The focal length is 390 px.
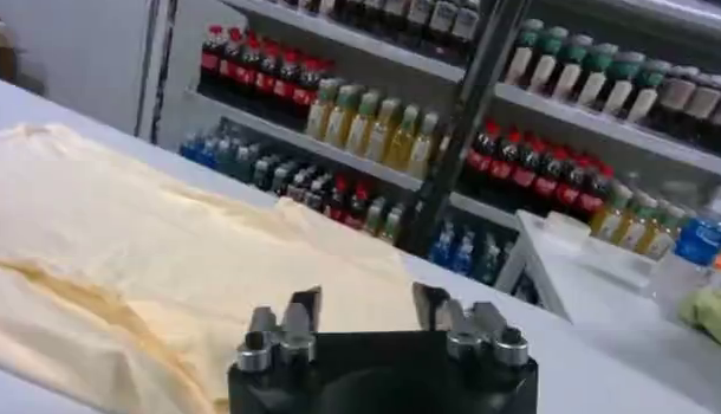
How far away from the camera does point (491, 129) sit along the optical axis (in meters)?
1.208

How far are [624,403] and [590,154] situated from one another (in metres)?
1.205

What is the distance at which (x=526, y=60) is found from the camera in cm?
115.3

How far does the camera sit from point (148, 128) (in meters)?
2.123

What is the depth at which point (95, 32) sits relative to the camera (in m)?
2.067

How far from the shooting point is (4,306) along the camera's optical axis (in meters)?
0.252

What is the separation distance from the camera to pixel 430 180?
119.0cm

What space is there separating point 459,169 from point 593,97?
0.449 metres

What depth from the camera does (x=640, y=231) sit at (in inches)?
45.82

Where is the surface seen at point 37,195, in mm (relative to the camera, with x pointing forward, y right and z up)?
(380, -317, 11)

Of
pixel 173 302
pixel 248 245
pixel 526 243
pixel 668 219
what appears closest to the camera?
pixel 173 302

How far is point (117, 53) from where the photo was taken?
206.7cm

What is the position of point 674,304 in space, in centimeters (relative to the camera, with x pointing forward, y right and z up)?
(69.2, 56.4, -17.5)

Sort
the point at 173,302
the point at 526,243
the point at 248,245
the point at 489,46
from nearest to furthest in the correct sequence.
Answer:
the point at 173,302
the point at 248,245
the point at 526,243
the point at 489,46

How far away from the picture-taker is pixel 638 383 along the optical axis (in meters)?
0.424

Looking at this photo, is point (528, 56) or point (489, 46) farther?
point (528, 56)

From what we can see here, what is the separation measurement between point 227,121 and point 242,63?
1.330 feet

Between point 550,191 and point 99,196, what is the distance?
3.818 feet

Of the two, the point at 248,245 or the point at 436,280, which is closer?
the point at 248,245

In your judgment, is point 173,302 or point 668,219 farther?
point 668,219

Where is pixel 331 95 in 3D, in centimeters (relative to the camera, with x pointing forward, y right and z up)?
(129.2, -9.5, 36.5)

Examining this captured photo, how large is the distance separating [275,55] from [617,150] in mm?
1238

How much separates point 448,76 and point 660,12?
0.595 metres
